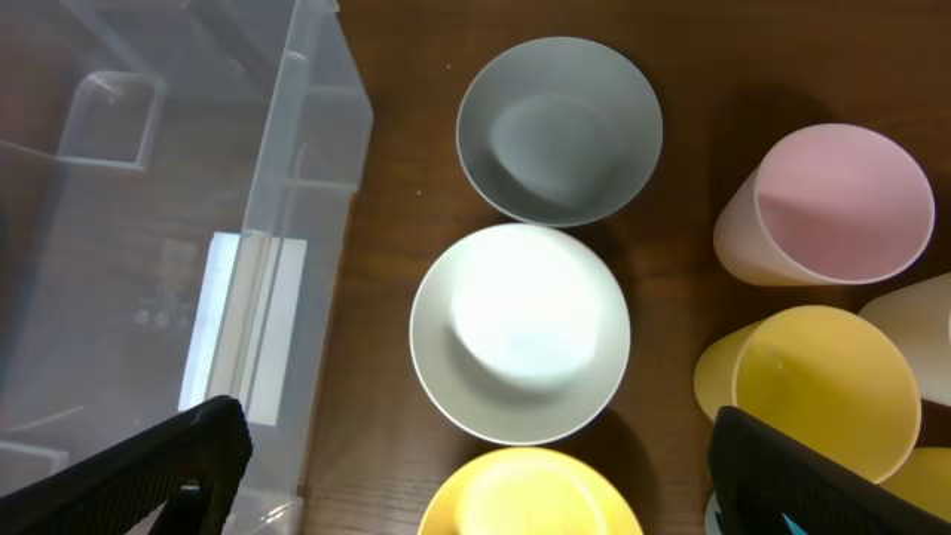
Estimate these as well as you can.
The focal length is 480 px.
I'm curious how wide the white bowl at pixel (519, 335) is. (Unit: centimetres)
about 11.9 centimetres
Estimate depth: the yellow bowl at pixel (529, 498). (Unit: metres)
about 0.286 metres
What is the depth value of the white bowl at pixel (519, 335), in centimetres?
about 30.3 centimetres
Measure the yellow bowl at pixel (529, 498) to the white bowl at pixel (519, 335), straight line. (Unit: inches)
about 3.8 inches
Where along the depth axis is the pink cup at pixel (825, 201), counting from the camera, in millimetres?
about 270 millimetres
